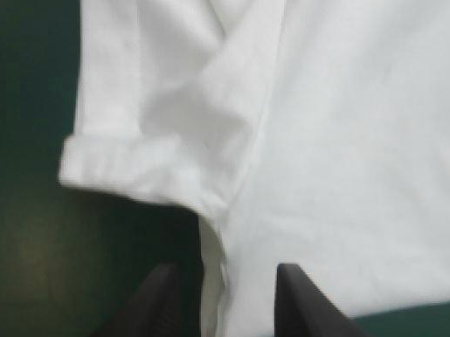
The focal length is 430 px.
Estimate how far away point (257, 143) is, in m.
0.176
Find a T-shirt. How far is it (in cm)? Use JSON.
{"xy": [328, 127], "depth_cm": 17.9}
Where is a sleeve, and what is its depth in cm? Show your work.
Pixel: (176, 75)
Endpoints: (78, 85), (262, 107)
Size in the image = sqrt((262 - 78)^2 + (107 - 85)^2) = 185 px
True size: about 7.5 cm
Distance from the camera = focal length * true size / size in the image = 430 * 7.5 / 185 = 17.4 cm
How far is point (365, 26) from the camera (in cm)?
17.5
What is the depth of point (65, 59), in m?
0.174
